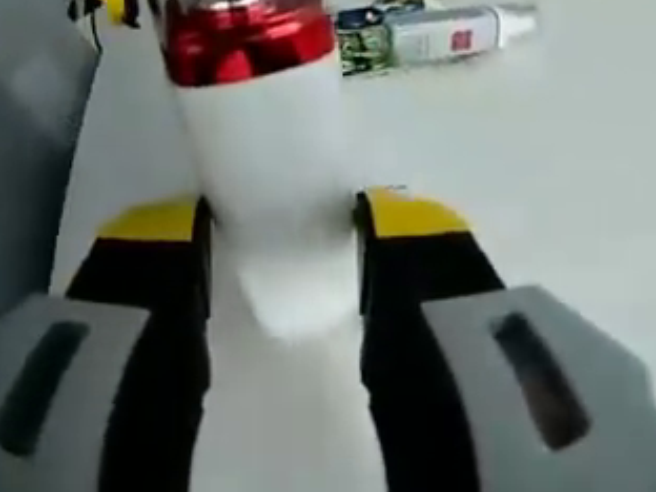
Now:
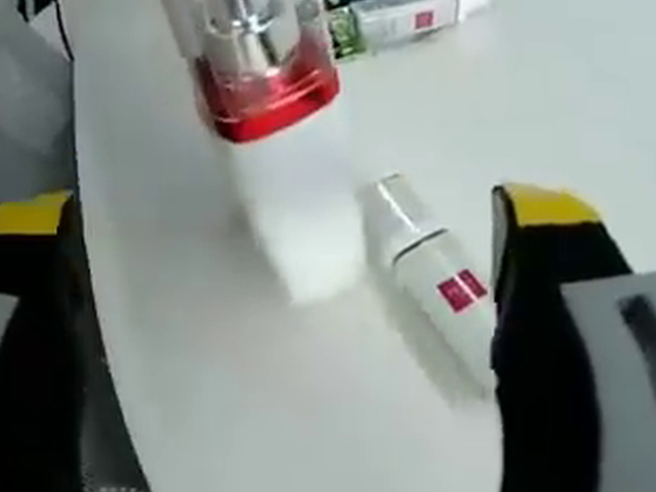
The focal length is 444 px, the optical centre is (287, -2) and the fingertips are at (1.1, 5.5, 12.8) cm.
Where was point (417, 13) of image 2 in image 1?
[454, 31]
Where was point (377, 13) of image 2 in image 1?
[412, 28]
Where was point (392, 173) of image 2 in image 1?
[398, 184]
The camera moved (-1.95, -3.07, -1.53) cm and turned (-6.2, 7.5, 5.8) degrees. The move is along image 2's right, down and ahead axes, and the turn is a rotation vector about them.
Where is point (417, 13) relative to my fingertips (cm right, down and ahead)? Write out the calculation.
In image 1: (454, 31)
Lens distortion: small
Corrected for the turn = (454, 31) rotated by (6.2, -7.5, -5.8) degrees = (390, -31)
Disparity in y = -31 - 13 = -44 px
Pixels from centre = -31 - (-2) = -29 px
Depth = (focal length * move down - pixels from centre * move ahead) / disparity = (444 * (-3.07) - (-29) * (-1.53)) / (-44) = (-1363.08 - 44.37) / (-44) = -1407.45 / (-44) = 32.0 cm
Right of the camera ≈ 9.7 cm
Down from the camera ≈ 1.1 cm
Offset = (right, down, depth) - fingertips = (9.7, 1.1, 32.0) - (1.1, 5.5, 12.8) = (8.6, -4.4, 19.2) cm
Between the fingers? no
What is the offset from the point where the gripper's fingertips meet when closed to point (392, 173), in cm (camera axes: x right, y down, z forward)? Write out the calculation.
In image 1: (398, 184)
Lens distortion: large, but it mostly cancels out here
Corrected for the turn = (398, 184) rotated by (6.2, -7.5, -5.8) degrees = (350, 118)
Disparity in y = 118 - 173 = -55 px
Pixels from centre = 118 - (-2) = 120 px
Depth = (focal length * move down - pixels from centre * move ahead) / disparity = (444 * (-3.07) - 120 * (-1.53)) / (-55) = (-1363.08 - (-183.6)) / (-55) = -1179.48 / (-55) = 21.4 cm
Right of the camera ≈ 5.5 cm
Down from the camera ≈ 9.2 cm
Offset = (right, down, depth) - fingertips = (5.5, 9.2, 21.4) - (1.1, 5.5, 12.8) = (4.4, 3.7, 8.6) cm
Between the fingers? no
